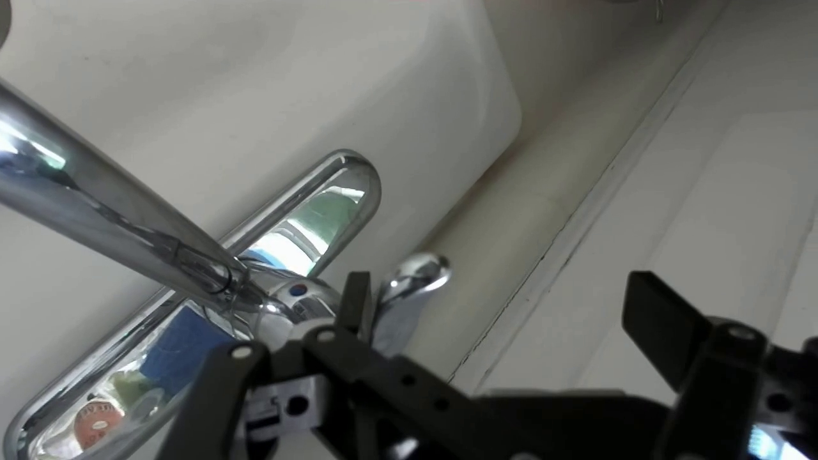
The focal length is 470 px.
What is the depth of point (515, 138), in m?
0.443
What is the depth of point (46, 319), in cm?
24.7
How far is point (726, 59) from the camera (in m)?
0.444
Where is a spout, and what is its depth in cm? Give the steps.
Pixel: (66, 186)
Endpoints: (80, 242), (129, 173)
Span in pixels = sqrt((129 - 80)^2 + (242 - 173)^2) = 85 px
Physical span: about 2.7 cm
Depth = focal length * physical span / span in pixels = 470 * 2.7 / 85 = 14.9 cm
